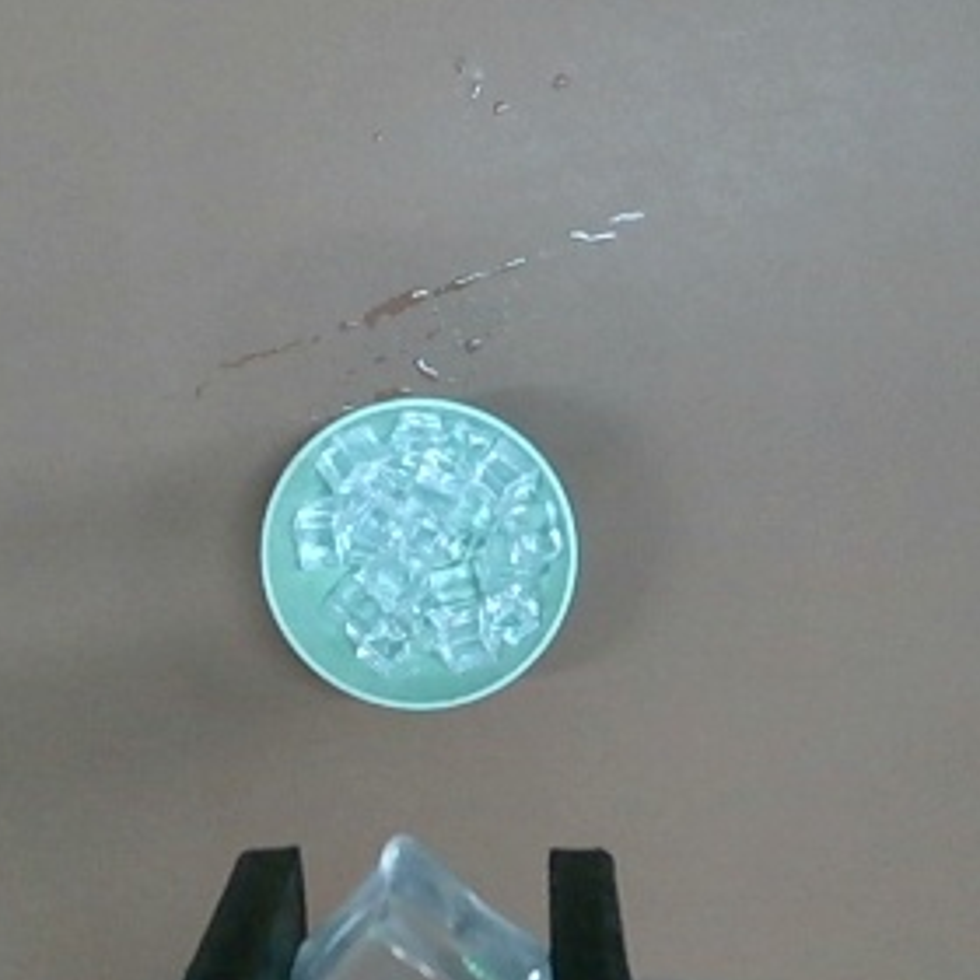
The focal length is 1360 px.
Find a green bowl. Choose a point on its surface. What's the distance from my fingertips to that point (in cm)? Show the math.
Where the fingertips would meet: at (422, 922), depth ≈ 16.4 cm
Green bowl: at (414, 551), depth ≈ 59.1 cm
Ahead = object depth - fingertip depth = 59.1 - 16.4 = 42.7 cm
Right of the fingertips ≈ -3.1 cm
Down from the fingertips ≈ -0.7 cm
Distance = √(ahead² + right² + down²) = √(42.7² + (-3.1)² + (-0.7)²) = 42.8 cm
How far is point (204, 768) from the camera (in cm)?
63.5
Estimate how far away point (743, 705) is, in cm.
63.5
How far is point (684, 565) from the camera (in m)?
0.628
